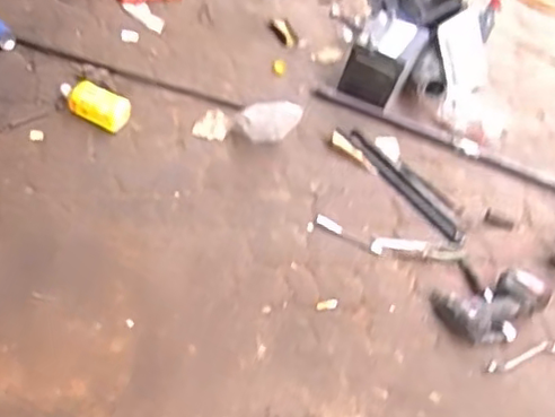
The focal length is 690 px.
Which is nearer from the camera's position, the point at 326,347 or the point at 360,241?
the point at 326,347

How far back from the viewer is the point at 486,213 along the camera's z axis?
1.984 meters

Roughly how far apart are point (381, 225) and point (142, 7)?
1181 mm

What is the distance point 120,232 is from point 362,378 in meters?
0.676

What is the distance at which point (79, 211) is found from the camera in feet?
5.676

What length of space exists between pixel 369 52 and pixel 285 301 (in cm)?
85.1

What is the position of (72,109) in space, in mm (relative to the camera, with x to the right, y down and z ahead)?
(-603, -296, 1959)

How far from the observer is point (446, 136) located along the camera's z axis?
2207 mm

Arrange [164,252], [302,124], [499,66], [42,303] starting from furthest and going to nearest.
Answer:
[499,66] → [302,124] → [164,252] → [42,303]

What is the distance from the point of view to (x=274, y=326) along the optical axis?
1.623 meters

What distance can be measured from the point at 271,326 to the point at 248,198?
0.405m

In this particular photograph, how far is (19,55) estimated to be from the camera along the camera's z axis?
209.8 centimetres

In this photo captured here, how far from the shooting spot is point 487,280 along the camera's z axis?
1.816 metres

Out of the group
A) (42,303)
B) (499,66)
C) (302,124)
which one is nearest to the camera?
(42,303)

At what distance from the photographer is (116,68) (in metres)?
2.195

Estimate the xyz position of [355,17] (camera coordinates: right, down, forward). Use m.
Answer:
(0.260, -0.677, 2.568)

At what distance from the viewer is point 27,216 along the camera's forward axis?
167.7cm

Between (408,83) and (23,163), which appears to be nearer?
(23,163)

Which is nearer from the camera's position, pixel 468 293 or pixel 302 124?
pixel 468 293

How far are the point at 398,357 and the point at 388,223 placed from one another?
0.402 m

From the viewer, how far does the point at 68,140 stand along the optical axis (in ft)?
6.189

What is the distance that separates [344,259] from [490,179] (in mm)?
535

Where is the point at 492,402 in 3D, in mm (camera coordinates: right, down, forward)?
(444, 416, 1592)
